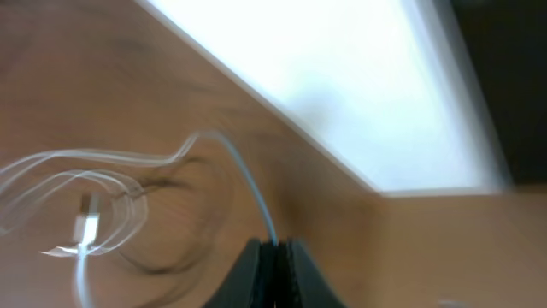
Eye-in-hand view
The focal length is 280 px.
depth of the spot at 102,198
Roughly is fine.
387 millimeters.
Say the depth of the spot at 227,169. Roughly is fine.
Close to 549 millimeters.
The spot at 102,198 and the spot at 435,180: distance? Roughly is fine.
My estimate is 885 millimeters.
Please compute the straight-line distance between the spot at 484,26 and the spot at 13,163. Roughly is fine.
About 654 millimeters.
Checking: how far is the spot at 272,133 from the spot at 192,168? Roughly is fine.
My estimate is 224 millimeters.
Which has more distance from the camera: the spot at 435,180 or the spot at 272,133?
The farther one is the spot at 435,180.
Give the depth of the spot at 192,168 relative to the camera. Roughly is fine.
Approximately 495 millimeters.
